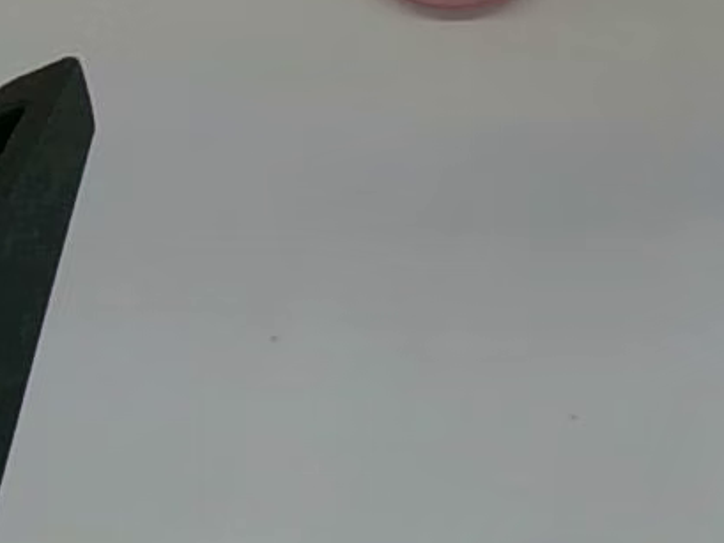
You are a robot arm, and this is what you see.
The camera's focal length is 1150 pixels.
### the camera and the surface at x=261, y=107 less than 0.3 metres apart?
no

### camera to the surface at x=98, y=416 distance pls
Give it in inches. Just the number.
12.9

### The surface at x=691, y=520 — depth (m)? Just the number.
0.296

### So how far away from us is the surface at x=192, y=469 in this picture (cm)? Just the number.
31.5

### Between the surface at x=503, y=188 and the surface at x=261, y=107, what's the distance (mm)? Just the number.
94

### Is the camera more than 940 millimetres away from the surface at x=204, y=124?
no

